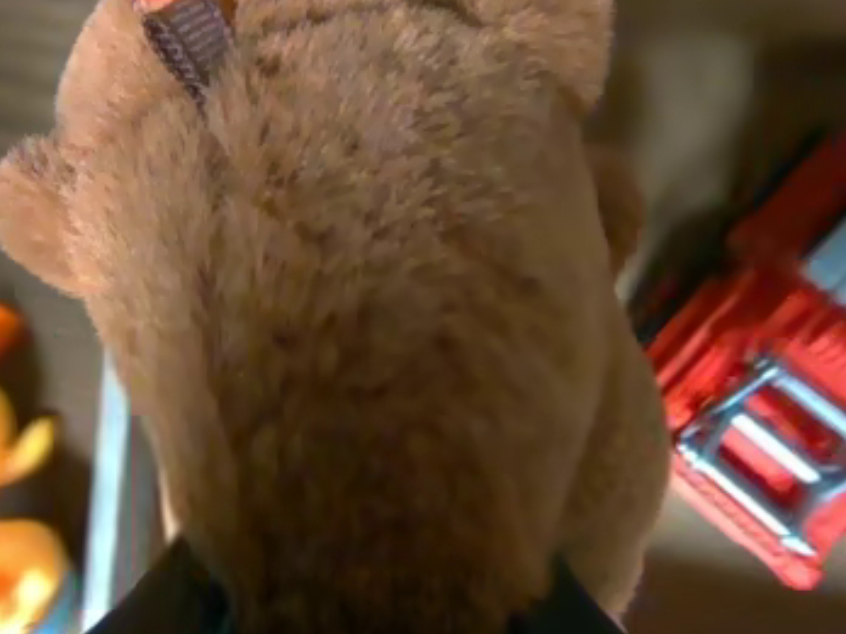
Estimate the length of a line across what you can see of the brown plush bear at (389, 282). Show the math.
Physical size ≈ 6.4 cm
Edges: (236, 0), (548, 574)
Apparent size = √((548 − 236)² + (574 − 0)²) = 653 px
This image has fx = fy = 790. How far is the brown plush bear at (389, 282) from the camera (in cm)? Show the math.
Depth = focal length × physical size / apparent size = 790 × 6.4 / 653 = 7.7 cm
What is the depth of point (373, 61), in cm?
8.1
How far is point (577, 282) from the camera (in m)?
0.08
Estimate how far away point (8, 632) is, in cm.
22.2
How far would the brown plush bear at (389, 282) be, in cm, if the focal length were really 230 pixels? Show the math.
Depth = focal length × physical size / apparent size = 230 × 6.4 / 653 = 2.3 cm
